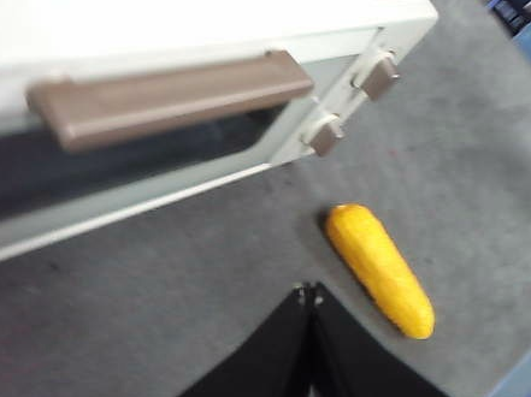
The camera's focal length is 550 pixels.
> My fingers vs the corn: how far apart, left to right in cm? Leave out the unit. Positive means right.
5.9
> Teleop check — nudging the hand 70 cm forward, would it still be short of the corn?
No
